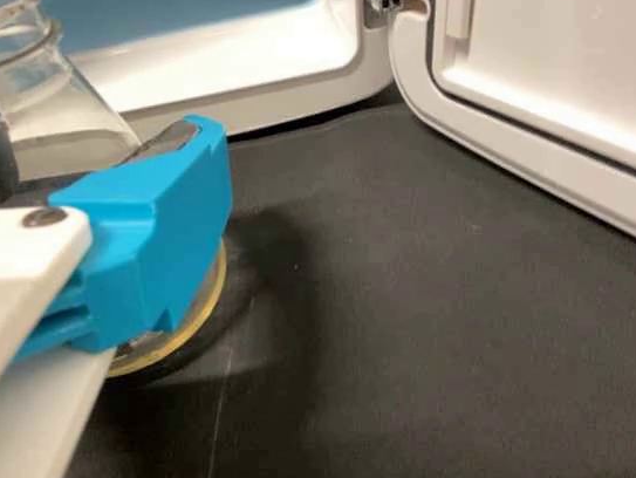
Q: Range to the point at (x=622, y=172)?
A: Maybe 0.170 m.
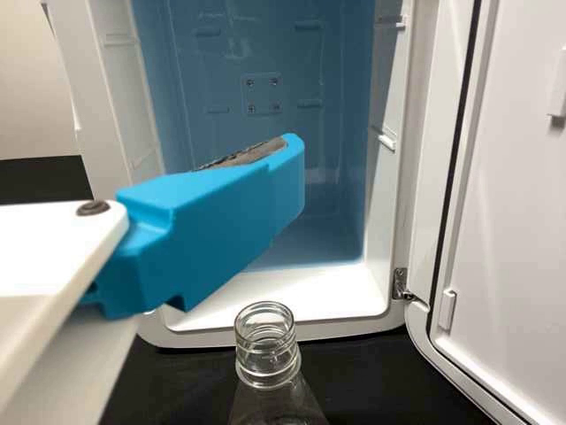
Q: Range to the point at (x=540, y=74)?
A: Maybe 0.200 m.
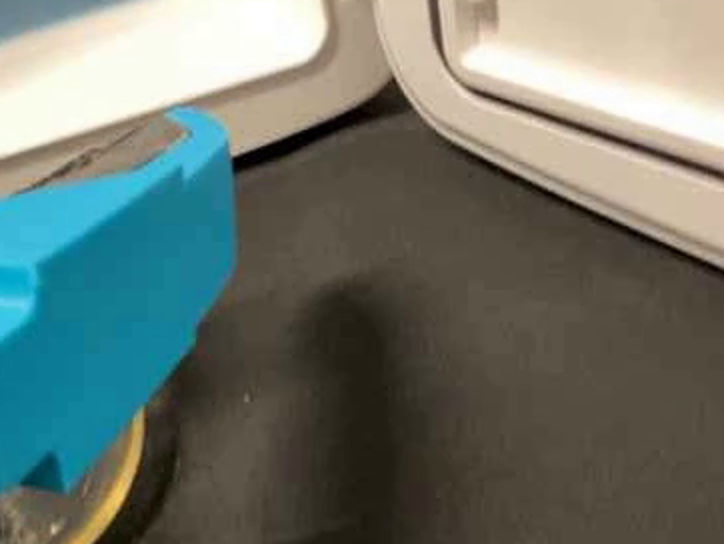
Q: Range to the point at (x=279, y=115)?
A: Maybe 0.274 m.
